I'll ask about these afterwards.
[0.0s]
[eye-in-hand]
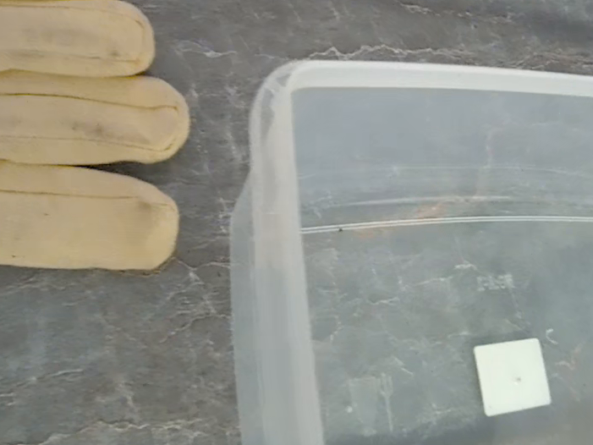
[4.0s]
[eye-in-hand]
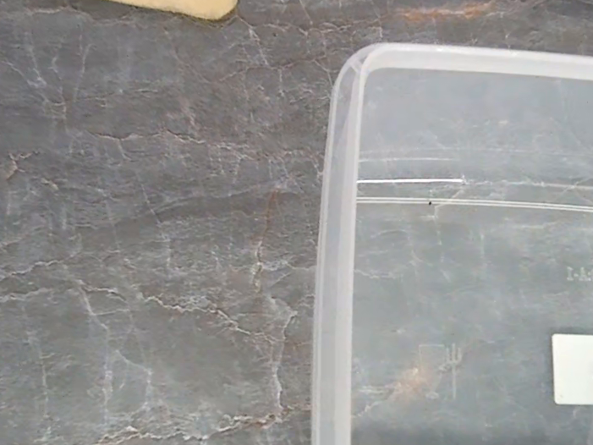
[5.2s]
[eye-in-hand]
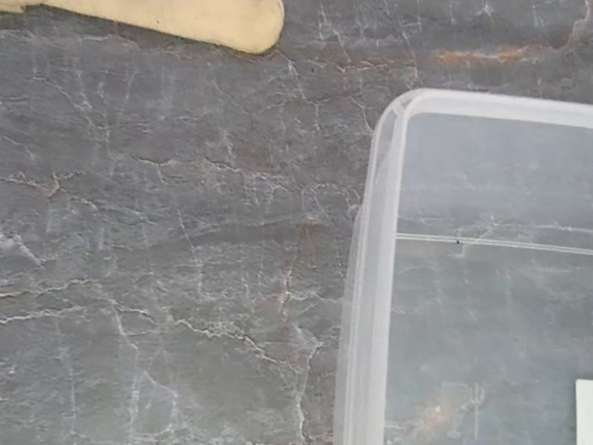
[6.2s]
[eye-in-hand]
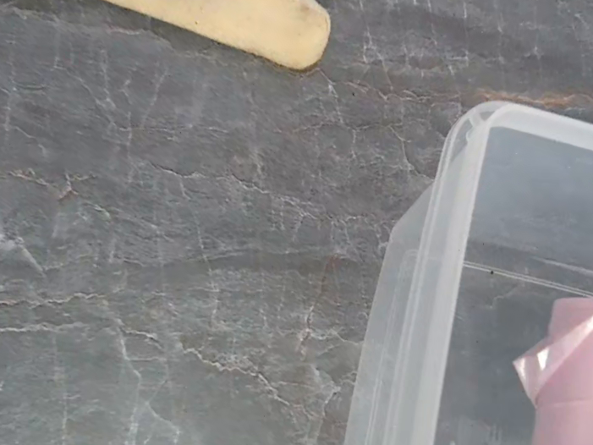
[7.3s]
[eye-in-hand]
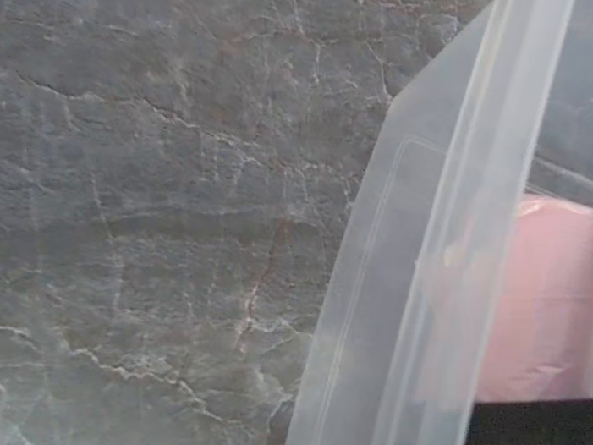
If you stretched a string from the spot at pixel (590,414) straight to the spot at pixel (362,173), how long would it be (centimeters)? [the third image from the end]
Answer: 15.2 centimeters.
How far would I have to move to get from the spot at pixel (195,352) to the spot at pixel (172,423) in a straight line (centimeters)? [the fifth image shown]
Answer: 2.0 centimeters.
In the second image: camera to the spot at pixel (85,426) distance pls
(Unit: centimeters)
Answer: 22.9 centimeters.
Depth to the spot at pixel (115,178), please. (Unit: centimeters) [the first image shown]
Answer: 21.8 centimeters.
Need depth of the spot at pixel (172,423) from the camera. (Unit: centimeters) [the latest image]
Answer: 16.4 centimeters.
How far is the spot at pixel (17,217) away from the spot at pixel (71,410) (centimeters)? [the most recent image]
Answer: 5.1 centimeters.
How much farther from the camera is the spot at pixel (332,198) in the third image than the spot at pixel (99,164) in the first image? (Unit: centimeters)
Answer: 4.8 centimeters.
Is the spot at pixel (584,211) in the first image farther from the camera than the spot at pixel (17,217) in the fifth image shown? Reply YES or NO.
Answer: YES.
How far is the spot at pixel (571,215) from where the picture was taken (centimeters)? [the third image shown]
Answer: 27.2 centimeters.
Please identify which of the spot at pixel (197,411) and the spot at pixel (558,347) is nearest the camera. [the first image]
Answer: The spot at pixel (197,411).
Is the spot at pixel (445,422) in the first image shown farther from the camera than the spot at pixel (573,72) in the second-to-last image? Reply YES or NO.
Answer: NO.
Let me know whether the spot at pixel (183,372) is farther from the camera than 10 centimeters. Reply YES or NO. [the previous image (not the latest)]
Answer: YES.
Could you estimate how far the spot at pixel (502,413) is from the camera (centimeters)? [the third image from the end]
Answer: 25.3 centimeters.
